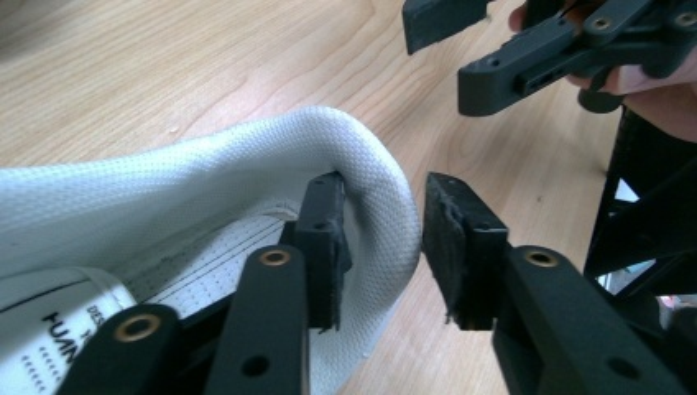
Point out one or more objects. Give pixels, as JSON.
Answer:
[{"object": "heel collar", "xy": [373, 165]}]

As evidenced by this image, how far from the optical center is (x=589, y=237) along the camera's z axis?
0.918ft

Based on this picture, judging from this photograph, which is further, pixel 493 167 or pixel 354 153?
pixel 493 167

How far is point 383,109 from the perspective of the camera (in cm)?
23.5

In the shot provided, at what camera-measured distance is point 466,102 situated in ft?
0.435

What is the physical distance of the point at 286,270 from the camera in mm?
68

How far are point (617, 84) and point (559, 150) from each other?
0.169m

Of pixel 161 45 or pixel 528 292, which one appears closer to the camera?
pixel 528 292

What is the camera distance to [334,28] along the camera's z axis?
243 millimetres

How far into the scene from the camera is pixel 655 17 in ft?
0.409

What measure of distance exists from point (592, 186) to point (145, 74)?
343 millimetres

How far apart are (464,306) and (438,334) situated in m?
0.128

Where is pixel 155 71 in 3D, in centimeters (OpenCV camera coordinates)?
(-9.7, -6.3, 17.8)

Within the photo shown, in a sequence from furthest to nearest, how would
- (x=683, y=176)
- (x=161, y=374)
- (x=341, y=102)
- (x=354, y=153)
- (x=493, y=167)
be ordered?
(x=683, y=176)
(x=493, y=167)
(x=341, y=102)
(x=354, y=153)
(x=161, y=374)

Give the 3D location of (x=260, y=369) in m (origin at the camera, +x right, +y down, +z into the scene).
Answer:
(-0.013, 0.025, 0.051)

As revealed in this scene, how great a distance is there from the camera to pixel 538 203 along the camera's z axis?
0.269m

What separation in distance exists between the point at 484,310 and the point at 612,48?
11.1 cm

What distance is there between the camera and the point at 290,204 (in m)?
0.166
